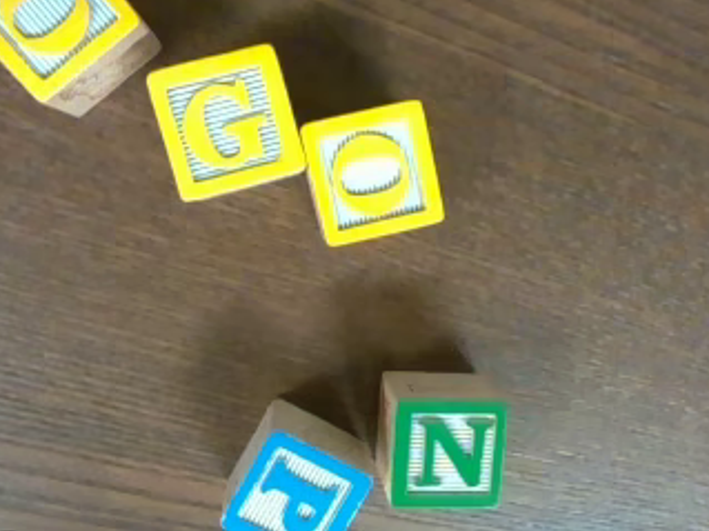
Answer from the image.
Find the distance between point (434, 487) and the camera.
It's 0.19 m away.
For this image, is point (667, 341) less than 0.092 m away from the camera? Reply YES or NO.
NO.
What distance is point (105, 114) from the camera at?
Roughly 0.20 m.
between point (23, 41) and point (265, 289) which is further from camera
Point (265, 289) is further away.
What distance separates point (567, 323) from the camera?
Close to 0.22 m.
